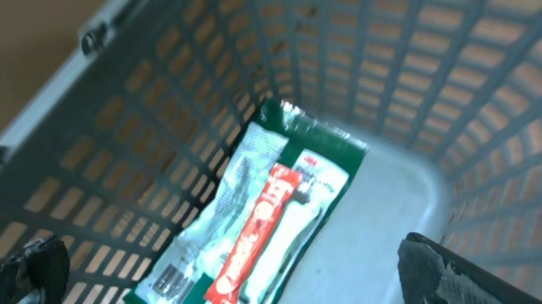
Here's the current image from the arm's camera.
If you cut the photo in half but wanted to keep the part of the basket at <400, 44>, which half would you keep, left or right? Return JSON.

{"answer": "right"}

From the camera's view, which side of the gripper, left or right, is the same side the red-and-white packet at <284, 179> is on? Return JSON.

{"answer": "right"}

